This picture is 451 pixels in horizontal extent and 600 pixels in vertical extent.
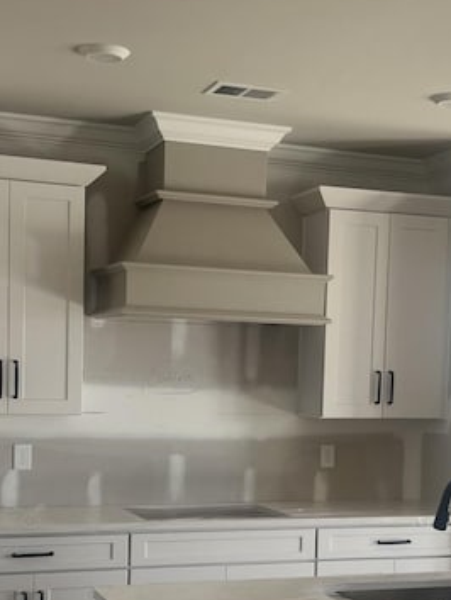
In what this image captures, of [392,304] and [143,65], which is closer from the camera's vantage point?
[143,65]

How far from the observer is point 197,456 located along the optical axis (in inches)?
203

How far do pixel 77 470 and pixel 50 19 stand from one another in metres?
2.16

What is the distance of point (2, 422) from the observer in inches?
190

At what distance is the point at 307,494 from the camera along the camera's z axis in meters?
5.32

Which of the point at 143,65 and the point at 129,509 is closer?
the point at 143,65

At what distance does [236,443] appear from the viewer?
522 cm

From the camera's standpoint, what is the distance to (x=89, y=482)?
16.3 ft

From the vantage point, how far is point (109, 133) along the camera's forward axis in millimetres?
5033

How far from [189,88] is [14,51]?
733 millimetres

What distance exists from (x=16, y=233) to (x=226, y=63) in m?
1.22

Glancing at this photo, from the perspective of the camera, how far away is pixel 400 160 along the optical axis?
5.57m

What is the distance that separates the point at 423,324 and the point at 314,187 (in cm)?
86

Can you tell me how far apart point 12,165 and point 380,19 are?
182cm

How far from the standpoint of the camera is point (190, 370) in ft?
16.9

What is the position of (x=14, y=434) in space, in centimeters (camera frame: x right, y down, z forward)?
(-95, 61, 485)

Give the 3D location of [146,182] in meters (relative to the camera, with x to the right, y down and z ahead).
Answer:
(-0.36, -0.53, 5.03)

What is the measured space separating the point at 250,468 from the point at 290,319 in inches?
34.1

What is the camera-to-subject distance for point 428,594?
3135 mm

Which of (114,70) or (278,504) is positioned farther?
(278,504)

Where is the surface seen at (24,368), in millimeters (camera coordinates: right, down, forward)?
(-850, 294, 4610)
